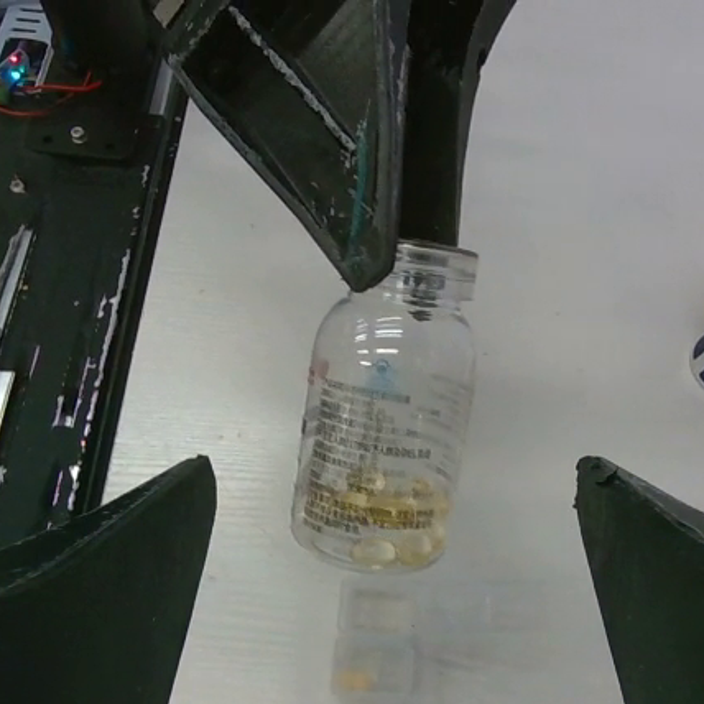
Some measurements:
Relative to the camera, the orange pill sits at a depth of 13in.
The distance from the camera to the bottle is 7in.
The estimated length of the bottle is 4in.
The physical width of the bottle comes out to 2in.
